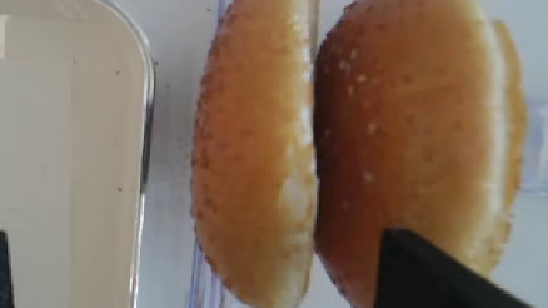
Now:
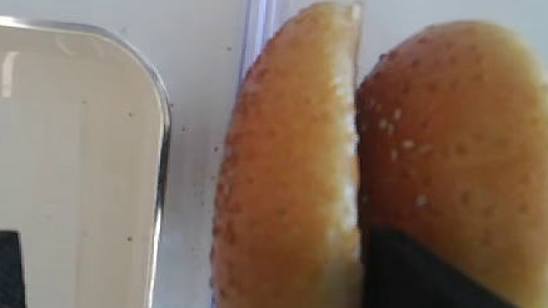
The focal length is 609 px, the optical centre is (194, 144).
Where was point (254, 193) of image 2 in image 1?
[224, 121]
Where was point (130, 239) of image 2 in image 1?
[120, 189]
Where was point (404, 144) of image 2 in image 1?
[358, 79]
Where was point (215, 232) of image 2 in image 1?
[193, 163]
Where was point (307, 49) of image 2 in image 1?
out of view
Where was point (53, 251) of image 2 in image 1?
[47, 202]
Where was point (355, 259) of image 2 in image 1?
[311, 172]
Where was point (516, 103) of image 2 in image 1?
[453, 36]
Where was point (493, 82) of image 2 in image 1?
[435, 19]
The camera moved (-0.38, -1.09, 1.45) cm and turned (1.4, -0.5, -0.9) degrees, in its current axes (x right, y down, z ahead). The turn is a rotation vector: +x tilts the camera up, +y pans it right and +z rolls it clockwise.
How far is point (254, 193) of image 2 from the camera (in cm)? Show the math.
In image 1: (224, 121)
Lens distortion: small
Without the rotation = (224, 121) rotated by (-1.4, 0.5, 0.9) degrees = (230, 136)
Shift in y = 136 - 193 = -57 px
Pixels from centre = 136 - 144 = -8 px
Depth = (focal length * move down - pixels from centre * move ahead) / shift = (609 * (-1.09) - (-8) * 1.45) / (-57) = (-663.81 - (-11.6)) / (-57) = -652.21 / (-57) = 11.4 cm
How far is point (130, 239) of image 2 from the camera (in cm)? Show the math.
In image 1: (120, 189)
Lens distortion: small
Without the rotation = (120, 189) rotated by (-1.4, 0.5, 0.9) degrees = (124, 203)
Shift in y = 203 - 239 = -36 px
Pixels from centre = 203 - 144 = 59 px
Depth = (focal length * move down - pixels from centre * move ahead) / shift = (609 * (-1.09) - 59 * 1.45) / (-36) = (-663.81 - 85.55) / (-36) = -749.36 / (-36) = 20.8 cm
